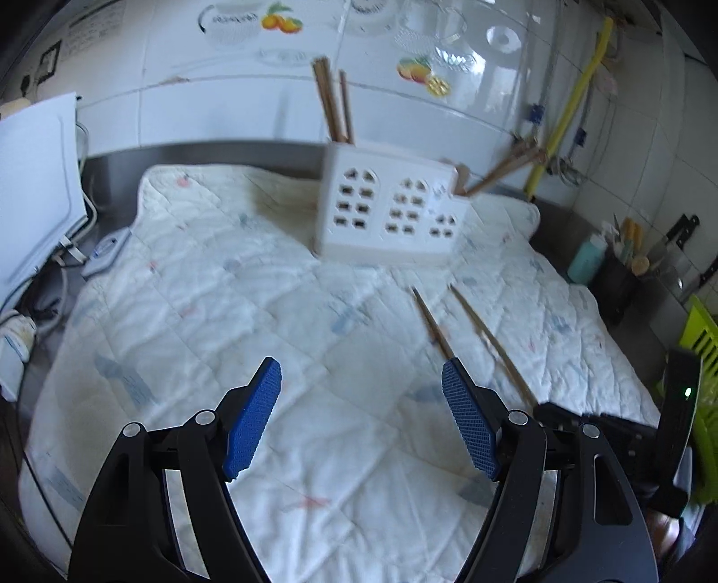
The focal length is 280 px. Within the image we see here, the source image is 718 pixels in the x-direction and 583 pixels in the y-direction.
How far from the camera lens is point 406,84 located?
355mm

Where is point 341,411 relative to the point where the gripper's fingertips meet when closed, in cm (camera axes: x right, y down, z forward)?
(-1.5, 5.5, 5.9)

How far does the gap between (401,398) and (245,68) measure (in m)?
0.480

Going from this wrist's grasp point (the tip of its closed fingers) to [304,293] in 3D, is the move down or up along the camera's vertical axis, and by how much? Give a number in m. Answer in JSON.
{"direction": "up", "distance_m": 0.031}

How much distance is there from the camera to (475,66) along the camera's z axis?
1.103ft

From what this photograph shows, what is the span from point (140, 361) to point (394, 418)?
0.703 ft

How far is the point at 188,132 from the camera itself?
0.333 metres

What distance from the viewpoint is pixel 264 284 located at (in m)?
0.280

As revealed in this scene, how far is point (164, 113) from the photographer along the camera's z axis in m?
0.296

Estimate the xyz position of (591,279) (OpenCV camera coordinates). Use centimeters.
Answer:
(51.3, -2.4, 46.0)

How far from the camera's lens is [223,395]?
0.175 m

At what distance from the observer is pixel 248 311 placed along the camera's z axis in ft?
0.808

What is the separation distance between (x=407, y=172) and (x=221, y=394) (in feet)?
0.912

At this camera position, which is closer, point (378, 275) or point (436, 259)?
point (378, 275)

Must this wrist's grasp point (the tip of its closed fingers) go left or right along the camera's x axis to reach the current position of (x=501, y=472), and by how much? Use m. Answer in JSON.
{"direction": "right", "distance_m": 0.038}

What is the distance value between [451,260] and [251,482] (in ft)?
1.253

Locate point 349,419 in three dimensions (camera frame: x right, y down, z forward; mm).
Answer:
(-9, 95, 186)

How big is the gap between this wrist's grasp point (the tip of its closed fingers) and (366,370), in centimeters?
9.9

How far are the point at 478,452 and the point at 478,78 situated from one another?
540mm

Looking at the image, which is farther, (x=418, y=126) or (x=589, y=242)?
(x=589, y=242)

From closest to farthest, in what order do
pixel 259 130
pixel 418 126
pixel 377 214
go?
pixel 377 214
pixel 259 130
pixel 418 126

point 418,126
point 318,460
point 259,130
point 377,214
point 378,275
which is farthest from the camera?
point 418,126

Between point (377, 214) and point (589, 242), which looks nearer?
point (377, 214)

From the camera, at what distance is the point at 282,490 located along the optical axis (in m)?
0.134

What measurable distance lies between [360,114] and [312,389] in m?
0.404

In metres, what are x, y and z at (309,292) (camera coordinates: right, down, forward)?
(-0.055, 0.002, 0.286)

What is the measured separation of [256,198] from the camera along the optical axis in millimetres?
399
